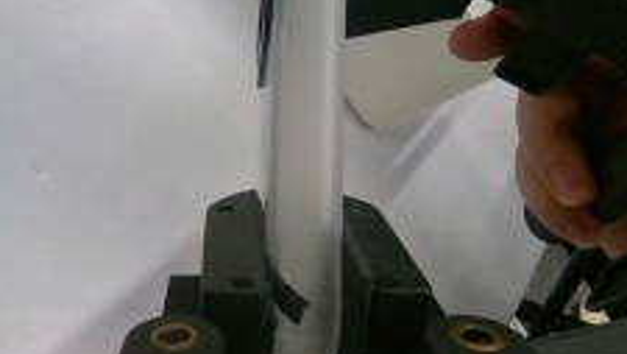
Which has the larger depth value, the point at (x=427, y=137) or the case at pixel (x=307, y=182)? The point at (x=427, y=137)
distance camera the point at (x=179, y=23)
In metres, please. 0.314 m
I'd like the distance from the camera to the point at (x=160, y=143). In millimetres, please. 278 mm
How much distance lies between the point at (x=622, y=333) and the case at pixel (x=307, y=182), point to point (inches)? 3.3 in
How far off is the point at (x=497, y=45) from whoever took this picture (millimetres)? 207 mm
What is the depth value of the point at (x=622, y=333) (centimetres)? 13.4 cm
